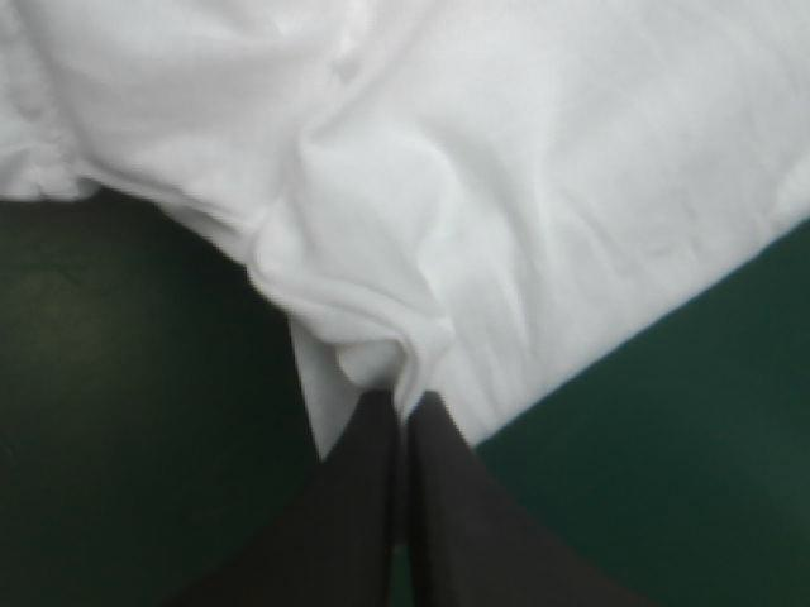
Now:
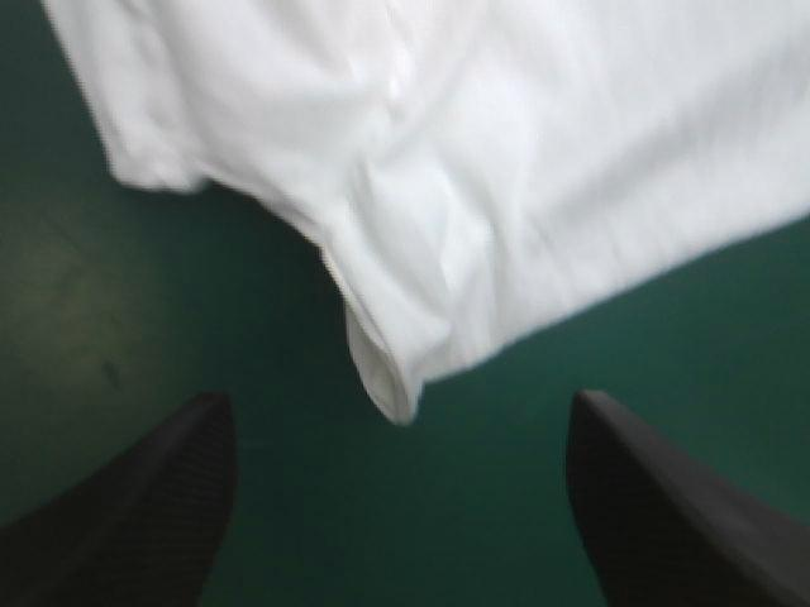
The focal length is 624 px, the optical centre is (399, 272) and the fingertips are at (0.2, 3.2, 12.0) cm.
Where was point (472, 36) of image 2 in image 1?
out of view
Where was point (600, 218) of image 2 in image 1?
[671, 196]
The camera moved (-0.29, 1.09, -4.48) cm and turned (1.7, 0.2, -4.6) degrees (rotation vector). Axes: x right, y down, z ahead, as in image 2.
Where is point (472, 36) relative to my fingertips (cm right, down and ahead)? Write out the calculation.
In image 1: out of view, so can't triangulate
Depth by eye ≈ 17.0 cm
Right of the camera = (x - centre x) · depth / focal length = (472 - 399) · 17.0 / 624 = 2.0 cm
Down from the camera = (y - centre y) · depth / focal length = (36 - 272) · 17.0 / 624 = -6.4 cm
From the fingertips = (right, down, depth) - fingertips = (2.0, -6.4, 17.0) - (0.2, 3.2, 12.0) = (1.8, -9.6, 5.0) cm
Between the fingers? no
